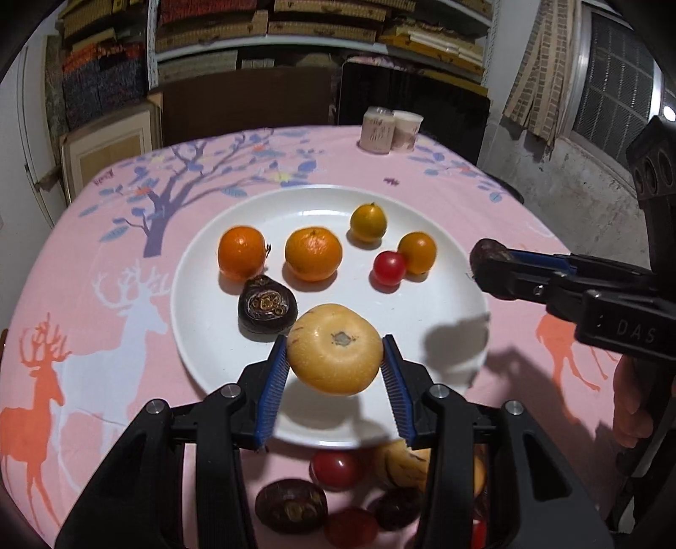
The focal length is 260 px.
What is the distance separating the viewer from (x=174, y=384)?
0.15 metres

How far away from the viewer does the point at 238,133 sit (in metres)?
0.50

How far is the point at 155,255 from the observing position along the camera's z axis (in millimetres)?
233

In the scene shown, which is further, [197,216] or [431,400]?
[197,216]

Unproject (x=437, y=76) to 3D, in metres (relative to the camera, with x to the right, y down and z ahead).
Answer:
(0.586, -1.144, 1.056)

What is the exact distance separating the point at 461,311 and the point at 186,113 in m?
1.33

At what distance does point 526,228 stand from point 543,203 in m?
1.24

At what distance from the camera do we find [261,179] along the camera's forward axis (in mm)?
361

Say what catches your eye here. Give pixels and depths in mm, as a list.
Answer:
- plate (199, 304): 182 mm
- yellow fruit (335, 349): 103 mm
- dark fruit (266, 303): 177 mm
- cherry tomato (389, 267): 215 mm

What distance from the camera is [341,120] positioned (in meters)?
1.12

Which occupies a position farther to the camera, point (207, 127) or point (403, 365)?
point (207, 127)

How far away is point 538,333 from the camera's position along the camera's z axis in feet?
0.70

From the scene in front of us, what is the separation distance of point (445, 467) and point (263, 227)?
0.25m

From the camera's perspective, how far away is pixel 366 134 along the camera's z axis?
0.46m

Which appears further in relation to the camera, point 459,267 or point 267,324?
point 459,267

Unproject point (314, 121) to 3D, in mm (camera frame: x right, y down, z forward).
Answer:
(-99, -789, 1141)

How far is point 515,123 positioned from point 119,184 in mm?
1881

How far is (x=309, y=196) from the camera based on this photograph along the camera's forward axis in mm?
280
